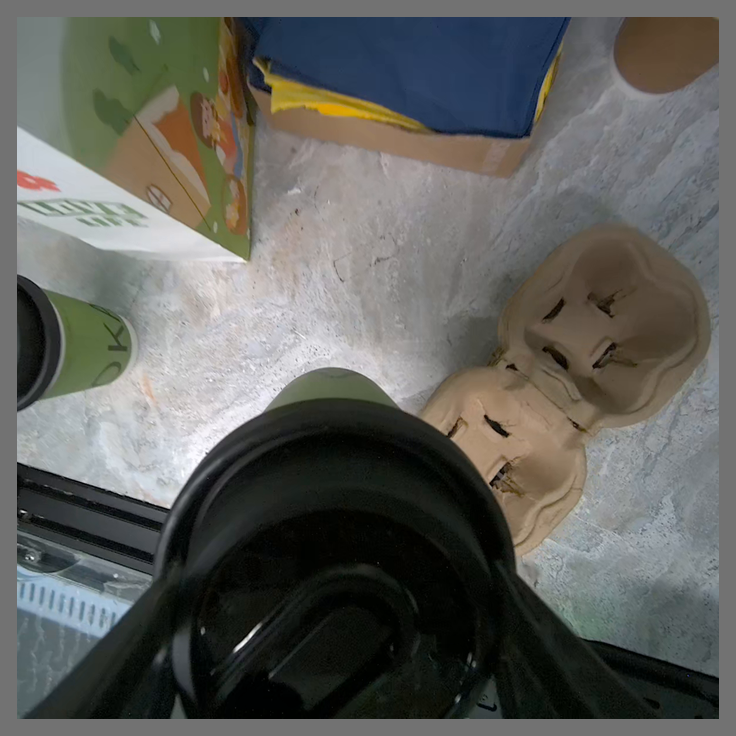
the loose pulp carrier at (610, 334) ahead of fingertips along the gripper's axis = 7.8 inches
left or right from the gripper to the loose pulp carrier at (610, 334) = right
